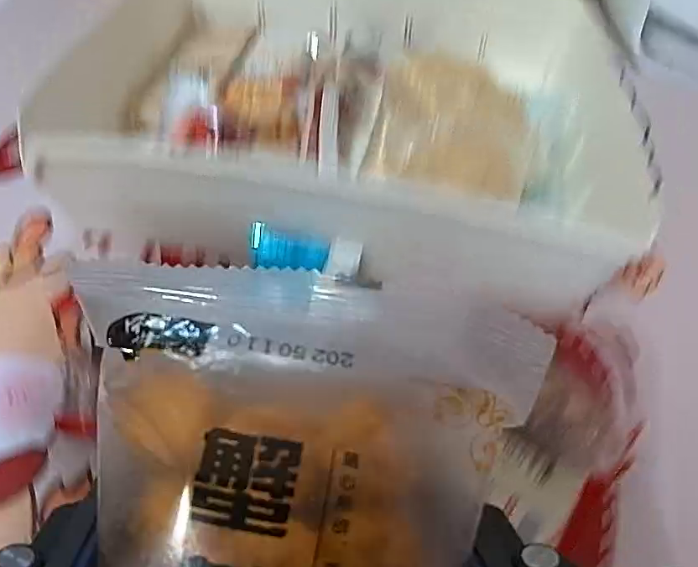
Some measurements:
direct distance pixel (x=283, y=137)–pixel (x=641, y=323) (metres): 0.233
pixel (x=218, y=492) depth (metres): 0.076
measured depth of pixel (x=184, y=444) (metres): 0.079
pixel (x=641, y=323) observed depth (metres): 0.268
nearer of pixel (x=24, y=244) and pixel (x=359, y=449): pixel (x=359, y=449)
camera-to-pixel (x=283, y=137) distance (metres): 0.279
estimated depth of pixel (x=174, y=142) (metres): 0.250
